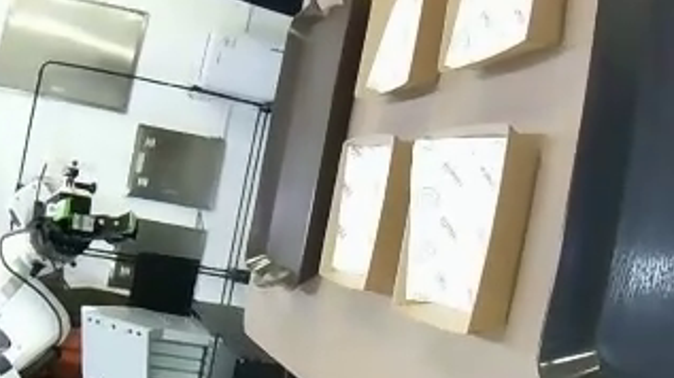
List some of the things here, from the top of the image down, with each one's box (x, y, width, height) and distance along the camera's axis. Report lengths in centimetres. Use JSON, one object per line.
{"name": "gray metal box", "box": [128, 125, 97, 85], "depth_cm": 438.0}
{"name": "cardboard box", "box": [393, 127, 147, 206], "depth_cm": 53.7}
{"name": "cardboard box", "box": [321, 136, 91, 159], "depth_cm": 73.6}

